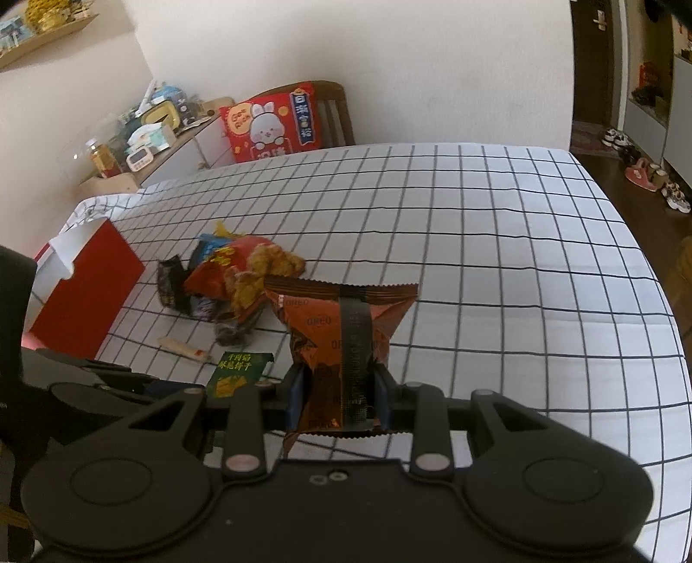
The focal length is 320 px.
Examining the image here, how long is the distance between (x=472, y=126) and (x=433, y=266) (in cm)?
94.8

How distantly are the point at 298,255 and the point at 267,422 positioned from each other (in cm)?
29.3

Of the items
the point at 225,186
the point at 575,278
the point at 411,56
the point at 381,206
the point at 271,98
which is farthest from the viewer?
the point at 271,98

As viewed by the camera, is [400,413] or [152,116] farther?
[152,116]

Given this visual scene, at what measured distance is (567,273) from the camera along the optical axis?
25.9 centimetres

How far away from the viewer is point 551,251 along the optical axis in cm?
28.0

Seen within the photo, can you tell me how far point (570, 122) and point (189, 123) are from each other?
1427mm

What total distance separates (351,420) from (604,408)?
206 millimetres

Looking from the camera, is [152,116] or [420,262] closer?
[420,262]

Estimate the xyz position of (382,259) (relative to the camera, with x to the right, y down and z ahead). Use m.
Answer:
(0.043, -0.037, 0.331)

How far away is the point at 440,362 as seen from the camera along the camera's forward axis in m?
0.241

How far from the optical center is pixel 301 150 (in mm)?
1035

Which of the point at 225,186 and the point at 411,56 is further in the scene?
the point at 411,56

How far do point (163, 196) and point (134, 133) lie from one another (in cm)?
45.6

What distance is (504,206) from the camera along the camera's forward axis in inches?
13.41

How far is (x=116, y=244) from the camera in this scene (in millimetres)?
388

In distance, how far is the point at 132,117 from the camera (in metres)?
0.889

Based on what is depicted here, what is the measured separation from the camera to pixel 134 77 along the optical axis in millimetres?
888

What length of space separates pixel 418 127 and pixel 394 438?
1.105 metres

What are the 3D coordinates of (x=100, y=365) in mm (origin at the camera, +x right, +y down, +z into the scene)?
(-181, 53, 189)

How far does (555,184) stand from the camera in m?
0.346

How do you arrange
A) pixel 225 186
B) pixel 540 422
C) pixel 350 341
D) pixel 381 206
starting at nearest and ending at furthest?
pixel 540 422 → pixel 350 341 → pixel 381 206 → pixel 225 186

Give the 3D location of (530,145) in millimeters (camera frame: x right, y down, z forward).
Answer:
(701, -550, 943)
